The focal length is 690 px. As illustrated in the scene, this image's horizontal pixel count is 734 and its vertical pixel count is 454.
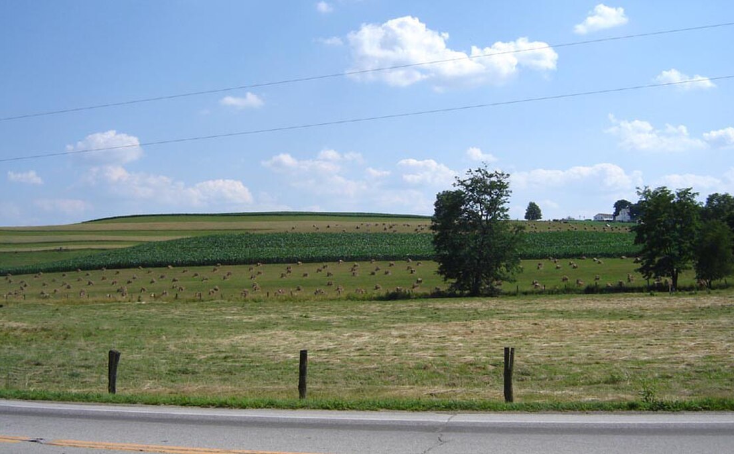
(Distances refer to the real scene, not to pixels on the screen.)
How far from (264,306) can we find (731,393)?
35941 millimetres

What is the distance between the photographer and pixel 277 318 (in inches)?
1502

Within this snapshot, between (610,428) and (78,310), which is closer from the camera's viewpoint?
(610,428)

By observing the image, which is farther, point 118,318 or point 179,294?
point 179,294

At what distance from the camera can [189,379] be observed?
741 inches

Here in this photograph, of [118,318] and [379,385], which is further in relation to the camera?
[118,318]

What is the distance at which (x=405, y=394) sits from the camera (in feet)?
48.4

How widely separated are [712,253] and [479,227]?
58.3 feet

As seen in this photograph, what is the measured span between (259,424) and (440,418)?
2713 millimetres

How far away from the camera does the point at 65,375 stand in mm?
19531

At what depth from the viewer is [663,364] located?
61.0 ft

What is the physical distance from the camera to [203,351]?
24984 mm

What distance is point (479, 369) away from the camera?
19.3 m

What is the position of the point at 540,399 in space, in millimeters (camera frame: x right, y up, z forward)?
(3402, -3370, 13523)

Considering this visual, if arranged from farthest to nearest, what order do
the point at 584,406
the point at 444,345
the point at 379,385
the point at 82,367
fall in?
the point at 444,345
the point at 82,367
the point at 379,385
the point at 584,406

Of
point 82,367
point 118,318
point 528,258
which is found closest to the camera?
point 82,367

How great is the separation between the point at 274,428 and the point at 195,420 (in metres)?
1.51

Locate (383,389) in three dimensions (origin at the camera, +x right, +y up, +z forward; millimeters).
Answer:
(378, -3744, 15890)

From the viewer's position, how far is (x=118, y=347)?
25.9m

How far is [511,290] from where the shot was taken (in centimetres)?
5606

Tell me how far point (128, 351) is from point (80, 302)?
29.0 m

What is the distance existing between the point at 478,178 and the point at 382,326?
26936 millimetres

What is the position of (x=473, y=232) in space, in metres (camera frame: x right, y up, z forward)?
(8.79, -0.45, 56.87)
